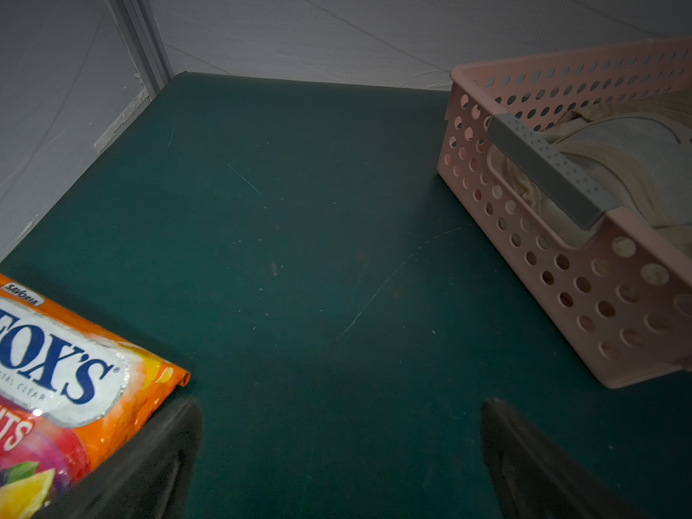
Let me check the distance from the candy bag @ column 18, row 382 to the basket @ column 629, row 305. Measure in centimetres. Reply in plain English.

The 3D distance between the candy bag @ column 18, row 382 and the basket @ column 629, row 305 comes to 28.7 cm.

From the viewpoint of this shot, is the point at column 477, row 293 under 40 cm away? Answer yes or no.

yes

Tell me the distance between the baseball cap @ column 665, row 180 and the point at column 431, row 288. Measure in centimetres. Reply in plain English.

The estimated distance from the point at column 431, row 288 to the baseball cap @ column 665, row 180 is 15.1 cm.

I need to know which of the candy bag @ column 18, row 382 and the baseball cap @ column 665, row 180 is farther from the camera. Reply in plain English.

Of the candy bag @ column 18, row 382 and the baseball cap @ column 665, row 180, the one sitting further away is the baseball cap.

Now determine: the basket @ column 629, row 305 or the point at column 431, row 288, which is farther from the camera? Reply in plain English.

Comparing how far the basket @ column 629, row 305 and the point at column 431, row 288 are from the camera, the farther is the point at column 431, row 288.

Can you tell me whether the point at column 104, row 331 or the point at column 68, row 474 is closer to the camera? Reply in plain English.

Of the point at column 68, row 474 and the point at column 104, row 331, the one nearer the lens is the point at column 68, row 474.

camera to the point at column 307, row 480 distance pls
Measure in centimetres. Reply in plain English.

The camera is separated from the point at column 307, row 480 by 13.6 cm.

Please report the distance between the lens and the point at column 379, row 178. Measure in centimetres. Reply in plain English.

The point at column 379, row 178 has a depth from the camera of 26.1 cm.

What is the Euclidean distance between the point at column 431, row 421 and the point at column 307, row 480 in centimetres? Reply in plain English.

Going straight from the point at column 431, row 421 to the point at column 307, row 480 covers 6.6 cm.

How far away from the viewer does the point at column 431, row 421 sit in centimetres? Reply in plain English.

Relative to the camera, the point at column 431, row 421 sits at a depth of 15.2 cm.

